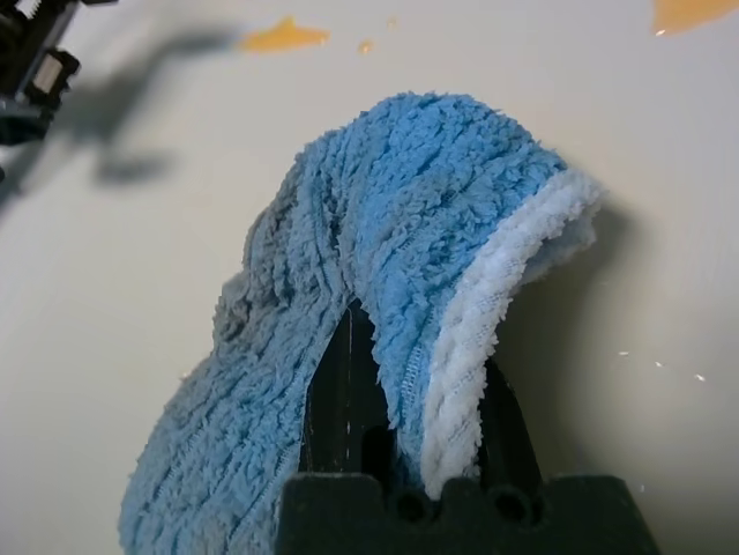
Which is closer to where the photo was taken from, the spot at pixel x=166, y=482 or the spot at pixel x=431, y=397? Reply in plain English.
Between the spot at pixel x=431, y=397 and the spot at pixel x=166, y=482, the nearer to the camera turns out to be the spot at pixel x=431, y=397.
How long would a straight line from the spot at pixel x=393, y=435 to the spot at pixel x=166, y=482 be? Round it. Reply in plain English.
From the spot at pixel x=393, y=435 to the spot at pixel x=166, y=482 it is 3 in.
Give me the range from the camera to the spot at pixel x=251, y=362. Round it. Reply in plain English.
The scene depth at the spot at pixel x=251, y=362 is 5 in.
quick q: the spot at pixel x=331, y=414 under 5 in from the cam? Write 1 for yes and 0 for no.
1
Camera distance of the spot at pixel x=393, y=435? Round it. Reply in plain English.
The camera sees the spot at pixel x=393, y=435 at a depth of 3 in.
